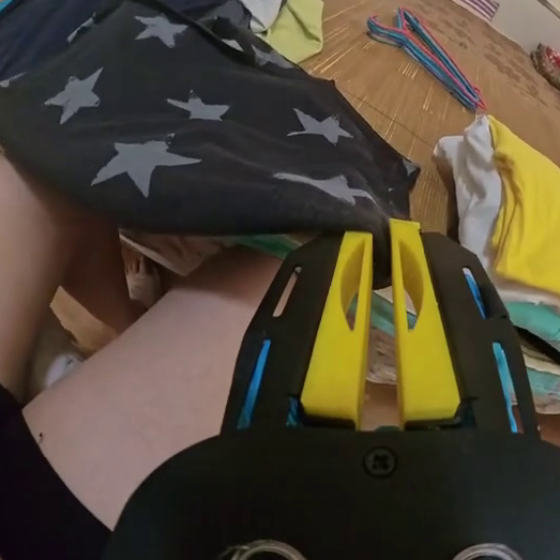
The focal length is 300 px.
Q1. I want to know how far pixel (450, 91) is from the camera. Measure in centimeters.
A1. About 51.7 centimetres from the camera.

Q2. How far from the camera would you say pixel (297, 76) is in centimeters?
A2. That's 34.7 centimetres.

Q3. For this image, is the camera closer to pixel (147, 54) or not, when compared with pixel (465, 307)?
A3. No

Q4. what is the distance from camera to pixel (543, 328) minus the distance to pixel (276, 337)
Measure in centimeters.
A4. About 17.2 centimetres further away.

